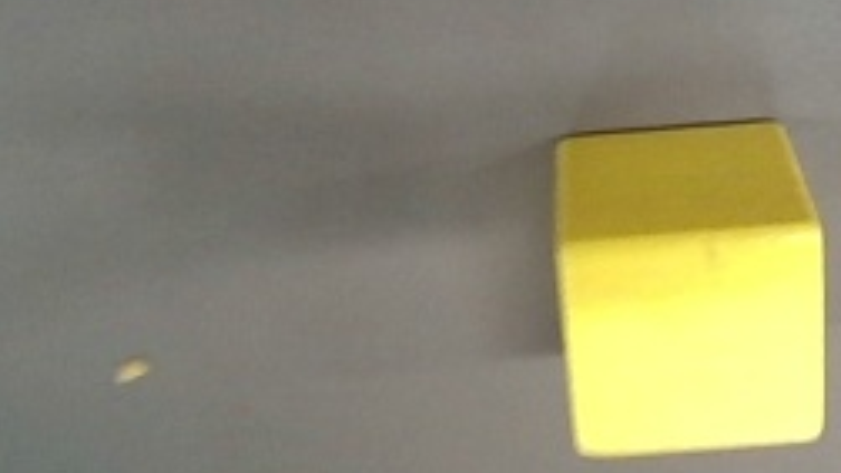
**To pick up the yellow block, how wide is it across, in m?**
0.051 m

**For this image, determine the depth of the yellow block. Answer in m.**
0.250 m

